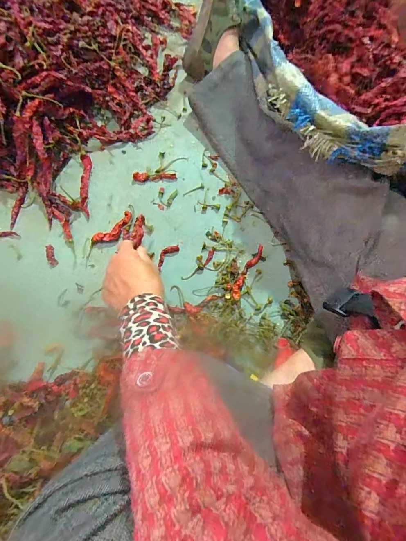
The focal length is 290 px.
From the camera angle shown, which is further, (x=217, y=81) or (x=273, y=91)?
(x=217, y=81)

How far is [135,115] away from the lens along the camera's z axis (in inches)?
22.18

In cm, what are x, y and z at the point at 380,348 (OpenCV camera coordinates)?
(12.9, 5.7, 21.2)

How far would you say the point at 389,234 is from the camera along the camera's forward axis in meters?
0.36

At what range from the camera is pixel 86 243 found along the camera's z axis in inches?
19.00

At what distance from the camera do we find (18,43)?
470 mm

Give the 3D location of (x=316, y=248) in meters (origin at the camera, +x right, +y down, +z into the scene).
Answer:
(0.158, -0.031, 0.407)

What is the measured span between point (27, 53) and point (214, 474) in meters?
0.64

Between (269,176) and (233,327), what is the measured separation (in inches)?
10.10

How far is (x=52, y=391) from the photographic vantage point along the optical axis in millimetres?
387

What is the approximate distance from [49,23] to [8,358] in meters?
0.57

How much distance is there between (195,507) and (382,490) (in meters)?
0.10

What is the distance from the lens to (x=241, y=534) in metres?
0.15

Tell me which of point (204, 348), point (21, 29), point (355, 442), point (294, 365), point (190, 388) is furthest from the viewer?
point (21, 29)

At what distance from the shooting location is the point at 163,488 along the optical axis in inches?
7.29

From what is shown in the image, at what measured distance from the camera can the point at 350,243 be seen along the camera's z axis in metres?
0.37

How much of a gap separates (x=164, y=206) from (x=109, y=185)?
0.11 metres

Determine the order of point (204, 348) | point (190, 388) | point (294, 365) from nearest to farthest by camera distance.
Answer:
point (190, 388) → point (294, 365) → point (204, 348)

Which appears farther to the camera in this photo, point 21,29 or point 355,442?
point 21,29

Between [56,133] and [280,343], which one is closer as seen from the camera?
[280,343]

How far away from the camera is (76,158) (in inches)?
21.20

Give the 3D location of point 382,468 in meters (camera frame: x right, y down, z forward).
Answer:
(0.088, 0.097, 0.143)

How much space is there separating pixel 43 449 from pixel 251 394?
0.26 m
